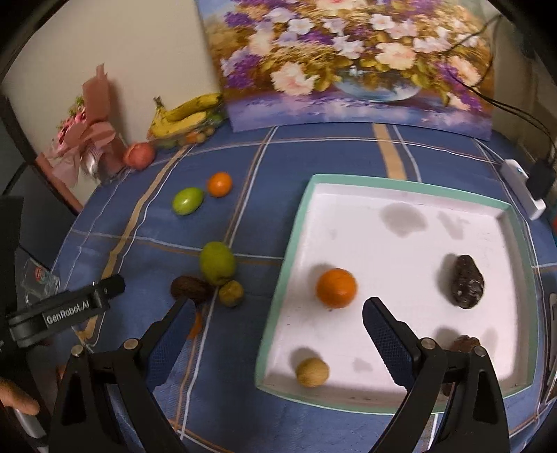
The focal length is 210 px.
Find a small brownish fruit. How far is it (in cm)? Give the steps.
Position in the image: (230, 293)
Edges: (222, 285), (240, 302)
Span in the image = sqrt((240 - 222)^2 + (302 - 285)^2) = 25 px
Physical span ≈ 2.5 cm
Distance from the camera = focal length * physical span / span in the image = 210 * 2.5 / 25 = 21.0 cm
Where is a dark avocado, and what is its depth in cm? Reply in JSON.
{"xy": [190, 288], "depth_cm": 20.4}
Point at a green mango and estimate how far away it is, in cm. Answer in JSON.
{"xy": [217, 262], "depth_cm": 20.5}
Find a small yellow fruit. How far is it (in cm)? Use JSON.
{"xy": [312, 372], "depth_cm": 13.9}
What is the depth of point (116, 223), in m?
0.356
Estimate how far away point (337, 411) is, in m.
0.131
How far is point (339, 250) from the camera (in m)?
0.215
